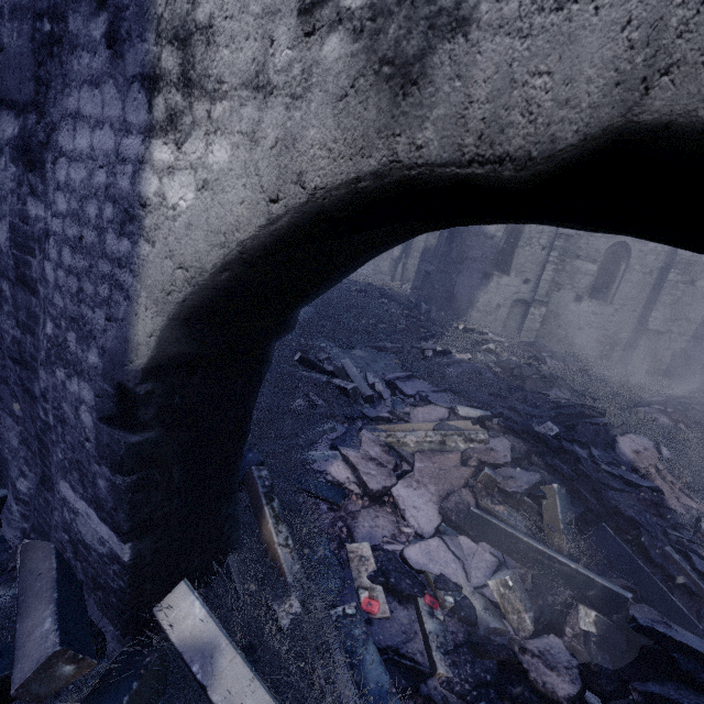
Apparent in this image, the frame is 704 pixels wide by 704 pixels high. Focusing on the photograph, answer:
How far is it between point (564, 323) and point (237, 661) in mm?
18366

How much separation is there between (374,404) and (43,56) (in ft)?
18.2

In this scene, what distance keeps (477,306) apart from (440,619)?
17.0 meters

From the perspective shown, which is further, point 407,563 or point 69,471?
point 407,563

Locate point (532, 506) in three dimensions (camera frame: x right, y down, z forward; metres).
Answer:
(2.00, 1.71, 3.90)

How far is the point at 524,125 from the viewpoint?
649 mm

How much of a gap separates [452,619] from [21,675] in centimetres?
274

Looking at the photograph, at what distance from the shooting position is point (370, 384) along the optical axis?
713 centimetres

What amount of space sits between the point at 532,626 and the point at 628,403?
9122mm

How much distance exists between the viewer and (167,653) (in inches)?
80.0

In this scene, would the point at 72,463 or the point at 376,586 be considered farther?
the point at 376,586

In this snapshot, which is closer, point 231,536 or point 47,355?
point 47,355

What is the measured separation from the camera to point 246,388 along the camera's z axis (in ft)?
7.02

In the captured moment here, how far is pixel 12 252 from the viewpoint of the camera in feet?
6.19

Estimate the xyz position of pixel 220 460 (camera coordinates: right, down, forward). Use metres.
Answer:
(-0.79, 0.65, 2.10)

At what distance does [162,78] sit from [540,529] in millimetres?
4630

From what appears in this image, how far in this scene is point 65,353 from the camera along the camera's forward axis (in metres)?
1.75

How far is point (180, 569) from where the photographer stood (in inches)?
84.5

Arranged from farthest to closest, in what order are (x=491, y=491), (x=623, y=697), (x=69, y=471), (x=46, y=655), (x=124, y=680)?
1. (x=491, y=491)
2. (x=623, y=697)
3. (x=69, y=471)
4. (x=124, y=680)
5. (x=46, y=655)

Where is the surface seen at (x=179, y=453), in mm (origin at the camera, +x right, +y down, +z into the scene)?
(-890, 526, 1819)

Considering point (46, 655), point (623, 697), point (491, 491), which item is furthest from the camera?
point (491, 491)

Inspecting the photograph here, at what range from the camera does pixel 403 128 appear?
0.76m

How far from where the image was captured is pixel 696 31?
52 cm
